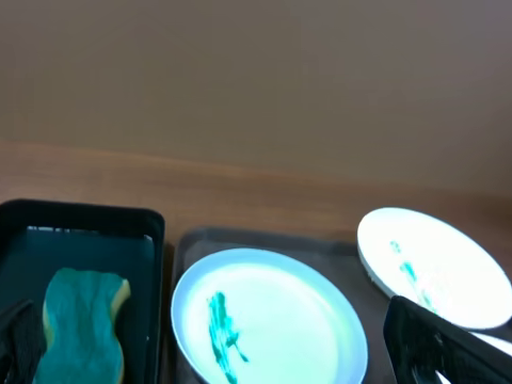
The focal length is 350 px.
To withdraw sideways from the plate @ (268, 329), should the gripper move to the left or to the right?
1. left 2. right
Answer:
1. left
In the camera view, which horizontal direction from the sponge is the gripper in?
1. left 2. right
Answer:
2. right
Which way, right or left, should the small black tray @ (37, 236) be shifted to be centred horizontally in the image?
1. left 2. right
Answer:
2. right
Should the plate @ (268, 329) go down or up in the frame in order to reach the small black tray @ (37, 236)?
1. up 2. down
Answer:
1. up
i'm wondering: would 80 millimetres forward take the fingertips past the sponge?
1. Yes 2. No
Answer:
2. No
